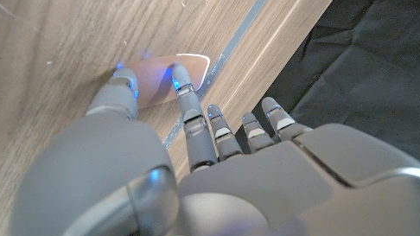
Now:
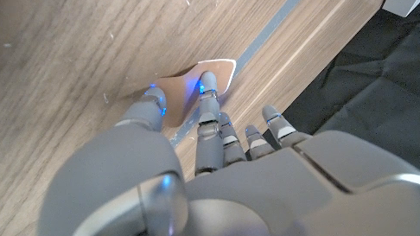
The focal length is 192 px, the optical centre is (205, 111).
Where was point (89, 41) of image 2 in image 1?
[108, 50]
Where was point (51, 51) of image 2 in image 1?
[80, 62]
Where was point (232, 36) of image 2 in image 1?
[220, 27]
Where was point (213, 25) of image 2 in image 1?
[205, 20]
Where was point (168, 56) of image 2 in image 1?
[169, 52]
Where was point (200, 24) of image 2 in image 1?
[194, 21]
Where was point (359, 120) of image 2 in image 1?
[335, 86]
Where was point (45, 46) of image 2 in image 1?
[76, 58]
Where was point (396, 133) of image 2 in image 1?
[366, 93]
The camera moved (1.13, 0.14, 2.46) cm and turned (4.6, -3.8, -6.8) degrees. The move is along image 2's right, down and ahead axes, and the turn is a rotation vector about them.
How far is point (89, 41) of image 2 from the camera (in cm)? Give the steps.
In image 1: (108, 50)
Lens distortion: small, but non-square pixels can throw off triangulation
Depth: about 9.4 cm
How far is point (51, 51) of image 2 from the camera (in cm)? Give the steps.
In image 1: (80, 62)
Lens distortion: small, but non-square pixels can throw off triangulation
Depth: about 8.7 cm
